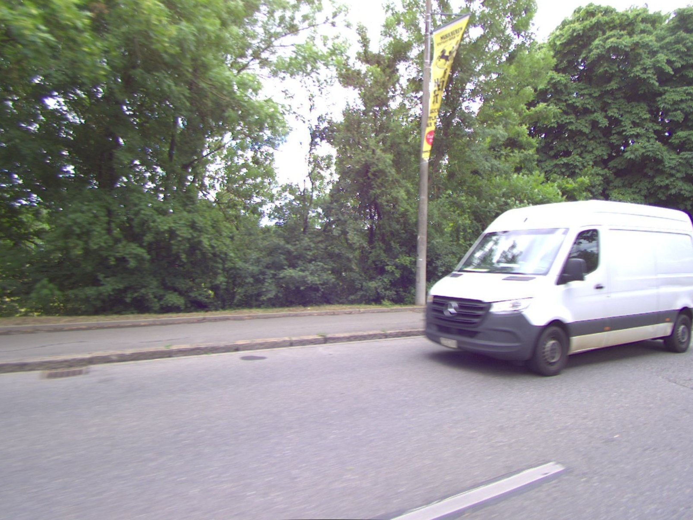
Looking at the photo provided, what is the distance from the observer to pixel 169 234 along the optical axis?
11248 millimetres

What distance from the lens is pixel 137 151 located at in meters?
9.46

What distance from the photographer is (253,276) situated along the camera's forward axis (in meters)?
11.5

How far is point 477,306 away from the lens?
6883 millimetres

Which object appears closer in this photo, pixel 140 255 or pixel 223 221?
pixel 140 255

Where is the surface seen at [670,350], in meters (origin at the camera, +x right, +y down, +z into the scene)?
(5.68, 1.53, 7.64)

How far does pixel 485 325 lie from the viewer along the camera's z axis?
677cm

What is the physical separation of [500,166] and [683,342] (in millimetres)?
7905

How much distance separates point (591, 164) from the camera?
21.7 m

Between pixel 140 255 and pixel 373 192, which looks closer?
pixel 140 255

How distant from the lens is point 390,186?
12878mm

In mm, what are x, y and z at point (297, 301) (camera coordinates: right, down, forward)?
(-1360, 1095, 11674)

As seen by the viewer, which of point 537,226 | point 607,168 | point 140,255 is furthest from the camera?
point 607,168

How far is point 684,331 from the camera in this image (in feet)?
27.3

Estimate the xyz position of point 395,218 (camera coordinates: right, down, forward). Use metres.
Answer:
(1.60, -1.33, 14.08)

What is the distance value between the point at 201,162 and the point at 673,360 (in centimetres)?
1498

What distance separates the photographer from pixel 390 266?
13035mm

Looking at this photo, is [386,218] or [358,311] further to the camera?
[386,218]

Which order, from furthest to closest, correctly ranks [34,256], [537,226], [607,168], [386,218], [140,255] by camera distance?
1. [607,168]
2. [386,218]
3. [34,256]
4. [140,255]
5. [537,226]

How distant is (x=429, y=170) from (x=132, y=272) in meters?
9.88

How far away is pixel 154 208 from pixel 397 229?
7.14 m

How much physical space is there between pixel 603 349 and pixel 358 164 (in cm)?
678

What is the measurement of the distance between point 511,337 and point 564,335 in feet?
2.41
